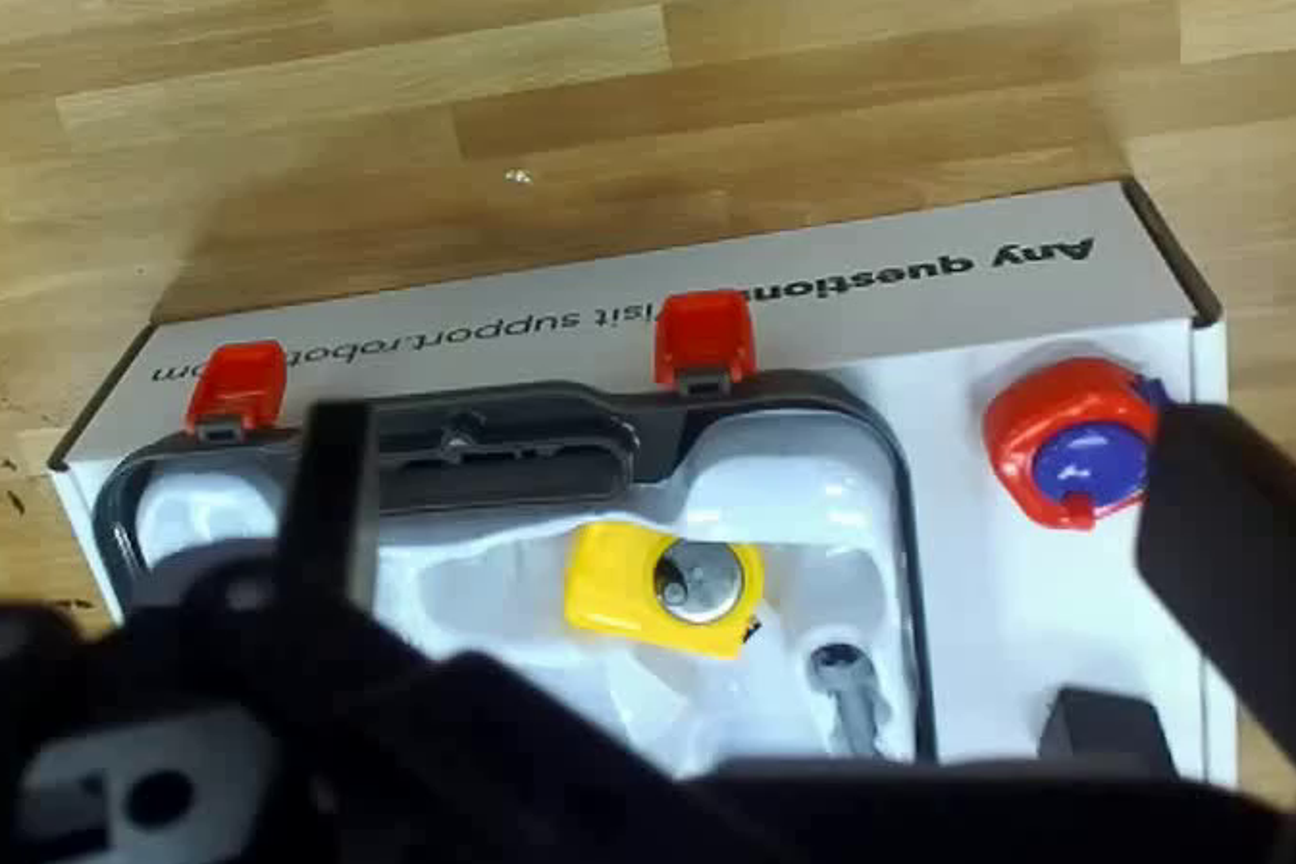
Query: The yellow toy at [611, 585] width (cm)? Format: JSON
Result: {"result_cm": 3.9}
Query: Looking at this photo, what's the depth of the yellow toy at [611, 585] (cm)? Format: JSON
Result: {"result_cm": 47.5}
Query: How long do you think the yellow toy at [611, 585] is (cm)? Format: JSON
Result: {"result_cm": 6.7}
